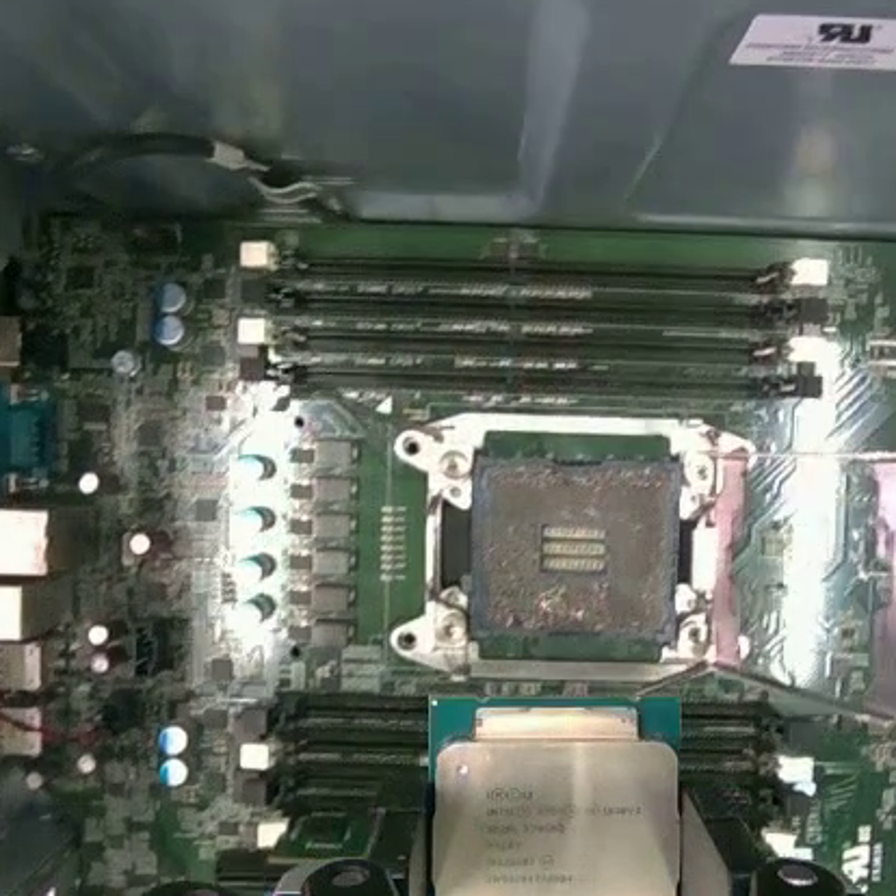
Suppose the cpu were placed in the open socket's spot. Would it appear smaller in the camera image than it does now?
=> yes
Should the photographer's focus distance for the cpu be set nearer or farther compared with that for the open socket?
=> nearer
